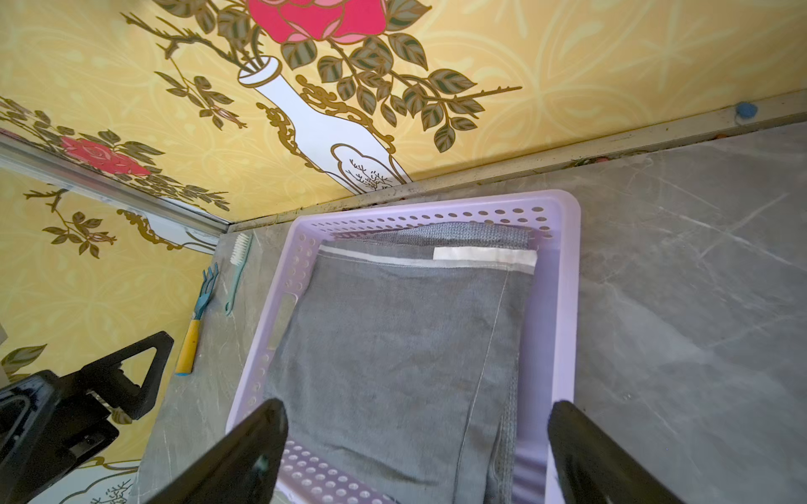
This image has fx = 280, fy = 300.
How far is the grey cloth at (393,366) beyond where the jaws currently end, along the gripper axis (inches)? Roughly 5.1 inches
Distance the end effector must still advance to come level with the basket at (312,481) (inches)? Roughly 3.0 inches
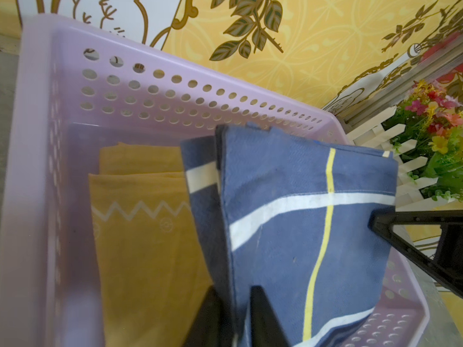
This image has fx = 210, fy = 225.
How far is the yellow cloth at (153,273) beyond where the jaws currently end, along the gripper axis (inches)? Roughly 1.6 inches
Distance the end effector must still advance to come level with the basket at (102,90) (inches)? Roughly 4.4 inches
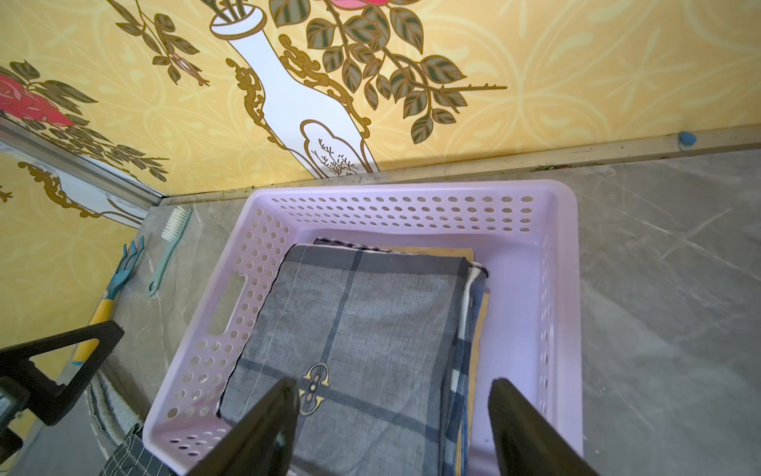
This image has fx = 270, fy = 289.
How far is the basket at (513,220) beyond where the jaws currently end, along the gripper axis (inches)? Roughly 6.2 inches
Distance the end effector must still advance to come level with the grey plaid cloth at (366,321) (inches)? Roughly 5.0 inches
